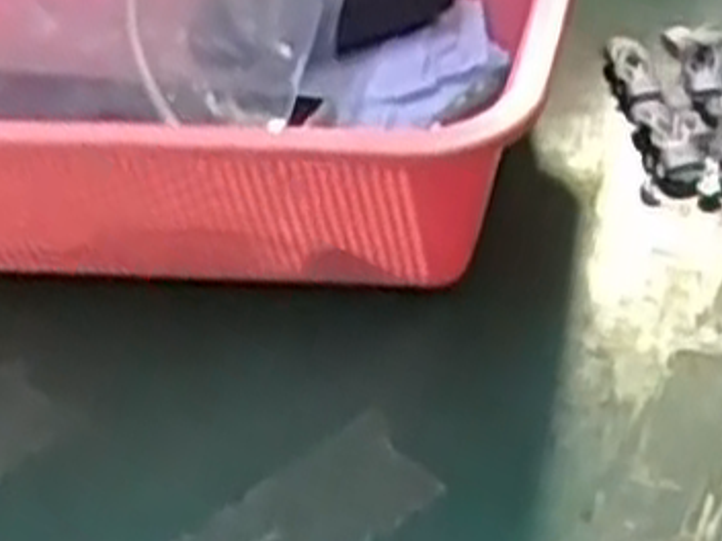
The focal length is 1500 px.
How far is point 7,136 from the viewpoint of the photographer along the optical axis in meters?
0.478

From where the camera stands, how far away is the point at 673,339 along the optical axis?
1.576 feet

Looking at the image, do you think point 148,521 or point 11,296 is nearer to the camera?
point 148,521

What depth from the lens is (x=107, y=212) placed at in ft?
1.643

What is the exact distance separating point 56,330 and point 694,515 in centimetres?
22.5

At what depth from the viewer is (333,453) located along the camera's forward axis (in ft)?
1.499

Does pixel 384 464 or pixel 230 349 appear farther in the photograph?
pixel 230 349

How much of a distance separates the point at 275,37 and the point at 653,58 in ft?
0.495

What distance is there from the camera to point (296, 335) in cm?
50.5

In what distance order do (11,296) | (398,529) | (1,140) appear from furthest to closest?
(11,296)
(1,140)
(398,529)

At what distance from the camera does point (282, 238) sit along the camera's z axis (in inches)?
19.30

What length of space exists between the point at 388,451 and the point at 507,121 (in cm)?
10.5

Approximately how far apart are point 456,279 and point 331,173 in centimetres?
7.5

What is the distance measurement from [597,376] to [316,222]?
3.98 inches

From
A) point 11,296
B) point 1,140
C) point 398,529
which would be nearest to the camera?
point 398,529

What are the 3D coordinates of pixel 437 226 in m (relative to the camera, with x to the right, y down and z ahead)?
(0.024, -0.014, 0.474)

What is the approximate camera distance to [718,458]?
1.442 ft

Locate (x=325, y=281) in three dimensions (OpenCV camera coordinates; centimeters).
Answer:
(-1.2, 0.4, 51.2)

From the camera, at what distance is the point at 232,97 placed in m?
0.528

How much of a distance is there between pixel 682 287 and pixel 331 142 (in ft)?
0.450

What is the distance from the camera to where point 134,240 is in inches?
20.16

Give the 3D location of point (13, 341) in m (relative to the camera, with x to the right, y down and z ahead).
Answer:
(-0.117, 0.024, 0.519)

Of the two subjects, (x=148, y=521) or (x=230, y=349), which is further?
(x=230, y=349)
